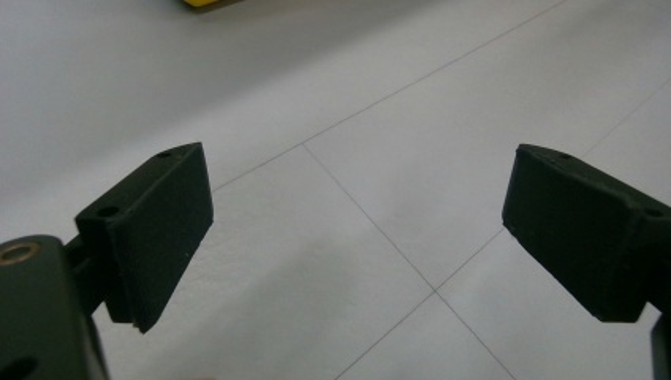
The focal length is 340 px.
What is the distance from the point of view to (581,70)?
0.22 meters

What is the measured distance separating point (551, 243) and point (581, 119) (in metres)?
0.17

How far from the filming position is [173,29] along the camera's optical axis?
8.43 inches

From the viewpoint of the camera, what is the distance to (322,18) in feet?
0.76

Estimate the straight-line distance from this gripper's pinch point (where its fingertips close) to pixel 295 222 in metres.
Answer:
0.05

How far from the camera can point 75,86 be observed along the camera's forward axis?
183mm

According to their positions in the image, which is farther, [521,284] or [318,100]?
[318,100]

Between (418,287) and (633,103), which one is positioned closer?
(418,287)

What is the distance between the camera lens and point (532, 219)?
0.07 metres

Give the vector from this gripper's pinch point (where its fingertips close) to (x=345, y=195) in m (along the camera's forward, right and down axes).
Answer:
(0.050, 0.000, 0.007)

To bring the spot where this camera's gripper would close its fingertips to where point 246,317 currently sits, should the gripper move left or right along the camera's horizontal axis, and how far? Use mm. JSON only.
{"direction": "left", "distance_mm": 38}

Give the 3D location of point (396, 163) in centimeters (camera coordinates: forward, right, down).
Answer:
(17.0, 3.0, -1.3)

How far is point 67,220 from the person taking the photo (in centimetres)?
14.1

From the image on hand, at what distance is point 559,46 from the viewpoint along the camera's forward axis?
0.24 m

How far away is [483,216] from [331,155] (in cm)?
7.7

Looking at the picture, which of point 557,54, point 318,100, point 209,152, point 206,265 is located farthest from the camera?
point 557,54

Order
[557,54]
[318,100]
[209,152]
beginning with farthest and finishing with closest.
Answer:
[557,54]
[318,100]
[209,152]

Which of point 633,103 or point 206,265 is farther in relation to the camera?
point 633,103

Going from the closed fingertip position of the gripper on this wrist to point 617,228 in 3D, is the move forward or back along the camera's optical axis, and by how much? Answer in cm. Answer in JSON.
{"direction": "back", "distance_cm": 5.2}

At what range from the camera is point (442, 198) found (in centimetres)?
16.1

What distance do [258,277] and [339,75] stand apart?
127mm

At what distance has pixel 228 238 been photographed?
143 mm

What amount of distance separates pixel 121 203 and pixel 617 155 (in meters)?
0.23

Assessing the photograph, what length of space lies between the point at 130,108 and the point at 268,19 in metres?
0.11

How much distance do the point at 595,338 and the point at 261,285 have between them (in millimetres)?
131

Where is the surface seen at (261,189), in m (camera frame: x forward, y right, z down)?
(0.157, -0.034, -0.001)

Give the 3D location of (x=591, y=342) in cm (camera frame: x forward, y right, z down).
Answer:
(13.1, 9.8, 5.8)
